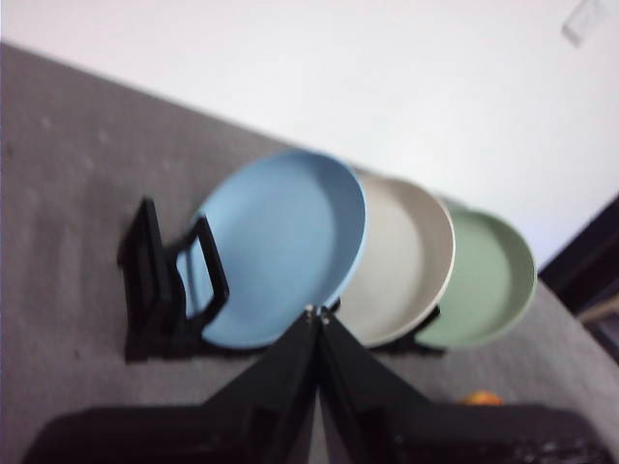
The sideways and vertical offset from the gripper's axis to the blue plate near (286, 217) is 0.030 m to the left and 0.067 m down.
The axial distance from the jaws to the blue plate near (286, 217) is 0.298 m.
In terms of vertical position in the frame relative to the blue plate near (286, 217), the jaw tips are further down.
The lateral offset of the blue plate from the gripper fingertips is 0.030 m to the left.
